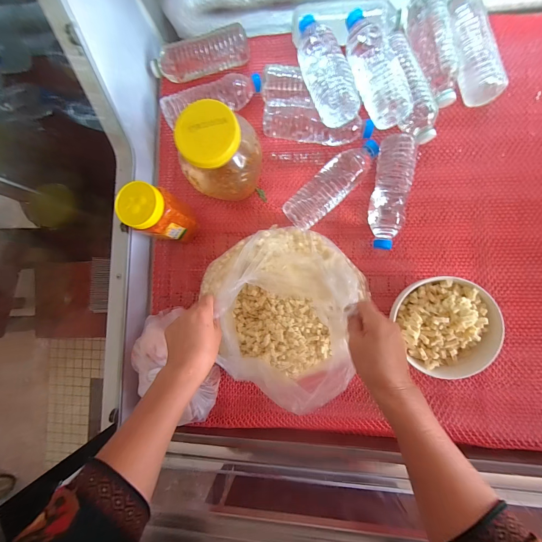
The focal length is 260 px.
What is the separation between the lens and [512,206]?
479mm

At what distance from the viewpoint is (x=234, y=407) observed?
517 mm

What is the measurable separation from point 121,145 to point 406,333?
2.015 feet

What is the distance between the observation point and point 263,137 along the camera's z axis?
1.778 ft

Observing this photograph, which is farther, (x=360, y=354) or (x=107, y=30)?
(x=107, y=30)

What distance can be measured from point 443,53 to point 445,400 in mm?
617

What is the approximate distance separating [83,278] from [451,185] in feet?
3.62

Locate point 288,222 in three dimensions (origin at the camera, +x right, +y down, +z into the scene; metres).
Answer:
(0.035, -0.099, 0.538)

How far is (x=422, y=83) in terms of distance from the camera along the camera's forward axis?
466 millimetres

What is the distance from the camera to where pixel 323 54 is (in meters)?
0.45

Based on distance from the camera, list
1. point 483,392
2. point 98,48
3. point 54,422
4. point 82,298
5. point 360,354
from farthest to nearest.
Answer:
point 54,422
point 82,298
point 483,392
point 98,48
point 360,354

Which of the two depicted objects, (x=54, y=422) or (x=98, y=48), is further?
(x=54, y=422)

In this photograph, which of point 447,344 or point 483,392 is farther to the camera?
point 483,392

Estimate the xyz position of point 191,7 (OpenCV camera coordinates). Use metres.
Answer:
(-0.158, -0.523, 0.520)

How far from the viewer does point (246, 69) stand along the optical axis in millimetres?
552

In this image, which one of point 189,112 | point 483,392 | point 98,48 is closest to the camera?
point 189,112

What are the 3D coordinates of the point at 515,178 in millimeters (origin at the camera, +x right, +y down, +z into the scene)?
(448, -170, 480)

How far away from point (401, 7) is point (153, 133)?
53.9 centimetres

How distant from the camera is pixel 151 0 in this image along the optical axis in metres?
0.53

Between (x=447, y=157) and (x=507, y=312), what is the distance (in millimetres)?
307

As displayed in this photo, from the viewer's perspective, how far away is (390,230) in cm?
47.4

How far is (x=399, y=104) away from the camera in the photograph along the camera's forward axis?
1.481 ft

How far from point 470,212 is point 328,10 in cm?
46.5
